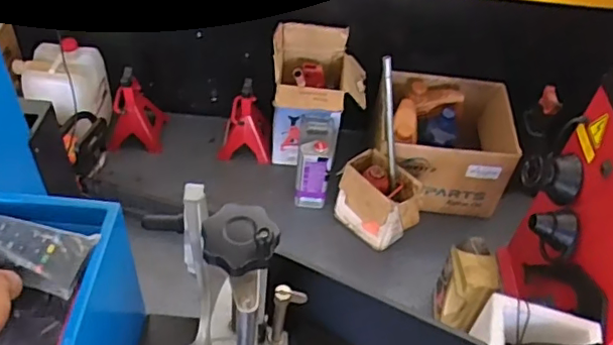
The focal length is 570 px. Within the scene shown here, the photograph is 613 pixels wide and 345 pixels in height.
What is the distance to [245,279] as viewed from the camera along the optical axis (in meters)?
0.519

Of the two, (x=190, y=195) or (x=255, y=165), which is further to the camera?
(x=255, y=165)

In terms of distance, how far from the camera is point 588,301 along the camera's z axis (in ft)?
4.019

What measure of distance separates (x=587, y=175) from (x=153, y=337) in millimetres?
1039

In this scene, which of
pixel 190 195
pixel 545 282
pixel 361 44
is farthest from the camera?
pixel 361 44

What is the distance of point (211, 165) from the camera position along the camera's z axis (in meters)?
1.933

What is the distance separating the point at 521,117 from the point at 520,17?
0.294 metres

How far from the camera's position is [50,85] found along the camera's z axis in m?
1.610

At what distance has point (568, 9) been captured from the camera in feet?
5.063

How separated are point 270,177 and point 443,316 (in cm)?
72.4

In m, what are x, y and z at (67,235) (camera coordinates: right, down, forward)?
(-0.213, 0.056, 0.502)

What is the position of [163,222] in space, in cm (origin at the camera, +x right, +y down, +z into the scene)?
(-16.1, 5.6, 63.9)

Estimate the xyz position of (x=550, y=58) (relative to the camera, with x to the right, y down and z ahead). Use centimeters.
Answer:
(70.2, -32.9, 162.5)

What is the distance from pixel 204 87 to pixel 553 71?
1.073 m

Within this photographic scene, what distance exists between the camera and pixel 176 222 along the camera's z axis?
63.4cm

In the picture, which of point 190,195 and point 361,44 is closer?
point 190,195

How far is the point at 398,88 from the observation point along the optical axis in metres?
1.864

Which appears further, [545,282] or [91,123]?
[91,123]

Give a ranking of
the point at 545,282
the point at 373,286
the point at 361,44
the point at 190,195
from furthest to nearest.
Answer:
the point at 361,44 > the point at 373,286 > the point at 545,282 > the point at 190,195

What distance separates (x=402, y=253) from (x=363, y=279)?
161mm

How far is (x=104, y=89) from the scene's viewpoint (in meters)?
1.787

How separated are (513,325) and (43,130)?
92.7 centimetres

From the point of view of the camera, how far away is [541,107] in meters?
1.684
